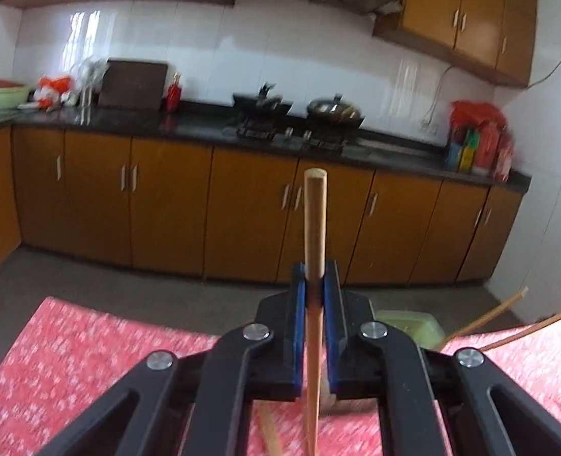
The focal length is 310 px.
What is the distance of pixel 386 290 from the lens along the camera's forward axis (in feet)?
5.85

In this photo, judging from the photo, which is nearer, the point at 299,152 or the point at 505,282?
the point at 299,152

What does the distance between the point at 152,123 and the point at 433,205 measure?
1.51 metres

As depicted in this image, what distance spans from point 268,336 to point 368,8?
6.420 ft

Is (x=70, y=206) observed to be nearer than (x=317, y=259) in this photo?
No

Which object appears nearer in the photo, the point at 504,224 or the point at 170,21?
the point at 170,21

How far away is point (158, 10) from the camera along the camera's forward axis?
4.742 ft

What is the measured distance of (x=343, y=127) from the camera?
153.8cm

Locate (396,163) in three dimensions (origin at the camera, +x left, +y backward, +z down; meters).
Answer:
(-0.587, -1.489, -0.324)

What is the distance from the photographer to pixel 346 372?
66 mm

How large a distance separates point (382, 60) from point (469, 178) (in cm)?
93.1

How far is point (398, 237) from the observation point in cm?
161.1

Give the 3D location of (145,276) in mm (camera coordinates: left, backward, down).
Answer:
(721, -1542, 270)

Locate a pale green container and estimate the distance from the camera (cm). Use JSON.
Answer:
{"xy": [411, 320], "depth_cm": 36.2}

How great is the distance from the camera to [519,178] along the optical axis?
1.62 metres

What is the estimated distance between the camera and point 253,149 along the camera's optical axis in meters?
1.32

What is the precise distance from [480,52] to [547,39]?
64.7 centimetres

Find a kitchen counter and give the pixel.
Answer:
[193,124]

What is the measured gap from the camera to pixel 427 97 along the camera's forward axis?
1.85 meters

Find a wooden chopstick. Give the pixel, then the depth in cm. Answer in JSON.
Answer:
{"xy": [315, 229], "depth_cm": 9.7}

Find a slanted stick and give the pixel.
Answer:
(492, 314)

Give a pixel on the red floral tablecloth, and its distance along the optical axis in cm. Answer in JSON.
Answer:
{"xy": [86, 361], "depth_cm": 35.9}
